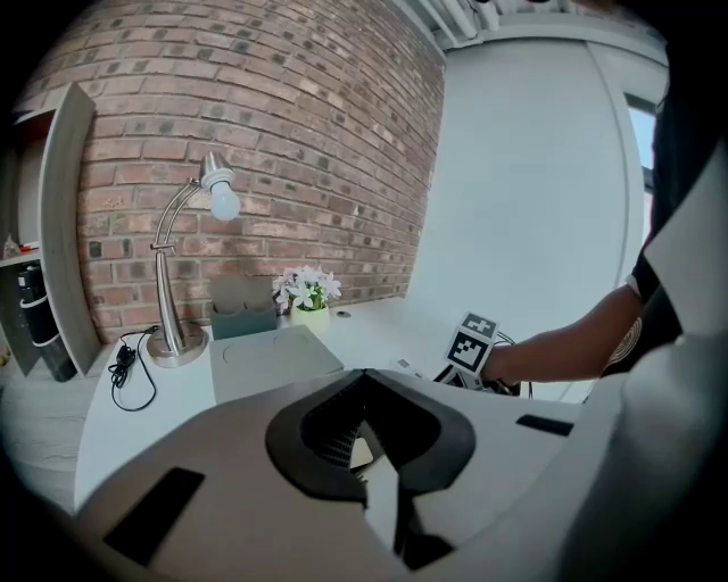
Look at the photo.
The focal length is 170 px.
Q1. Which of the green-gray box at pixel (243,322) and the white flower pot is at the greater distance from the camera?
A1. the white flower pot

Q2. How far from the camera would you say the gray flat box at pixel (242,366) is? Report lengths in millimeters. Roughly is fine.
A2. around 269 mm

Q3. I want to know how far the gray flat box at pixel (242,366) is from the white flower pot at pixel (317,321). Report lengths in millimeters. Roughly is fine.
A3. around 255 mm

